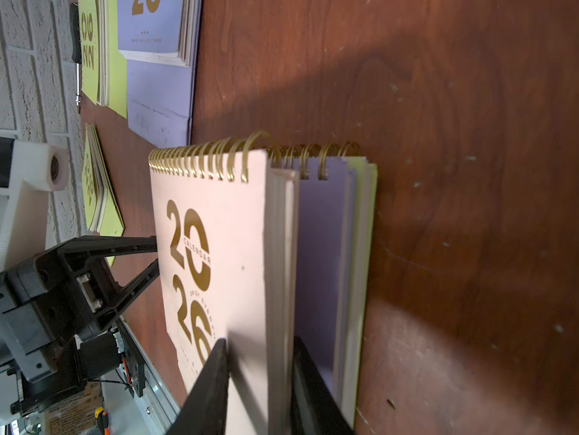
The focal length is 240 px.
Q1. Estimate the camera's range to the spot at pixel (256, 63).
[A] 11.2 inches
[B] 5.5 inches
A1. B

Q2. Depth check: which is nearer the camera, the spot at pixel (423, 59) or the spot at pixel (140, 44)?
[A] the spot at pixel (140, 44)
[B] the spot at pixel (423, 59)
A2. B

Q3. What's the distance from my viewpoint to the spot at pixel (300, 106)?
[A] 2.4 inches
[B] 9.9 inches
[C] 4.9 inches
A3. C

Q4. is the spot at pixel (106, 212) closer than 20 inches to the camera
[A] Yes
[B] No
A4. A

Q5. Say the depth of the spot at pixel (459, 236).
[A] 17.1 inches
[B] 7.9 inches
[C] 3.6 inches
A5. C

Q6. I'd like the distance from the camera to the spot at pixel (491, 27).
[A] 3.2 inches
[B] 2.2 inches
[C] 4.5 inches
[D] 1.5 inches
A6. A

